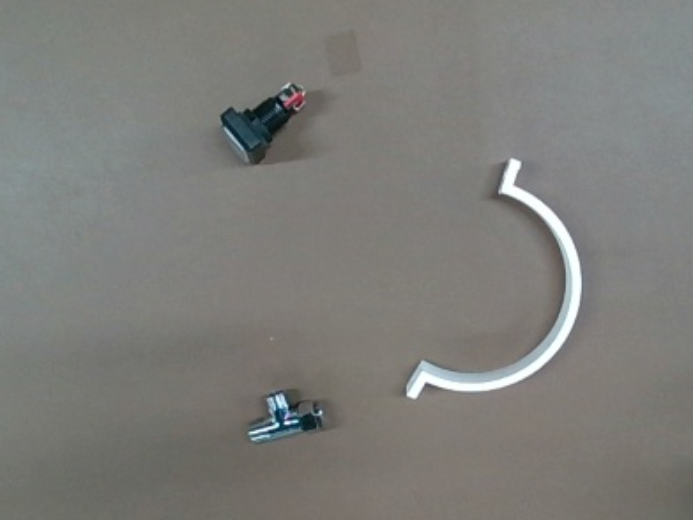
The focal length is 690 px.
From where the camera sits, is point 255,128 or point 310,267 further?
point 310,267

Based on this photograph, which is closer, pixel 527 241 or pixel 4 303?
pixel 527 241

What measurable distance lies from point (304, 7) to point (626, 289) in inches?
12.55

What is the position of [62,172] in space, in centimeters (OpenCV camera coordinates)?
(-22.2, -6.7, 55.3)

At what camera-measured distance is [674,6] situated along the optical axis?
19.46 inches

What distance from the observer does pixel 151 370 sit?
0.559 meters

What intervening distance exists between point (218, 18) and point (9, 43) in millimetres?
164

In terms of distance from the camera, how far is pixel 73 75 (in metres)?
0.546

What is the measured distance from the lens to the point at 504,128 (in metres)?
0.514

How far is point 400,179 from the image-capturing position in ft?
1.722

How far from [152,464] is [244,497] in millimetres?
82

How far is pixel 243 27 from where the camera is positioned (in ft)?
1.734

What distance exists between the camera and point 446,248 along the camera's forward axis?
525 millimetres

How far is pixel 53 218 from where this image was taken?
1.827 feet

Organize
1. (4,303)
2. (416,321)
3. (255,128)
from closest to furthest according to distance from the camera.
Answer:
(255,128) < (416,321) < (4,303)

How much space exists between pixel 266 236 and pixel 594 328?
0.264 metres

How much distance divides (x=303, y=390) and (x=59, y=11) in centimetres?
34.3

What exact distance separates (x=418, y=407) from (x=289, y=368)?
108mm

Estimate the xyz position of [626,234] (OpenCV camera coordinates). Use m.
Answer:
(0.211, -0.019, 0.510)

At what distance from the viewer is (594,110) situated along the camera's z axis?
506mm

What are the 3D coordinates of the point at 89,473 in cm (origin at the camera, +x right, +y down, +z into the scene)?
(-21.8, 18.1, 57.3)

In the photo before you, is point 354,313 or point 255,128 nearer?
point 255,128

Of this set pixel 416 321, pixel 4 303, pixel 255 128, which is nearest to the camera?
pixel 255 128
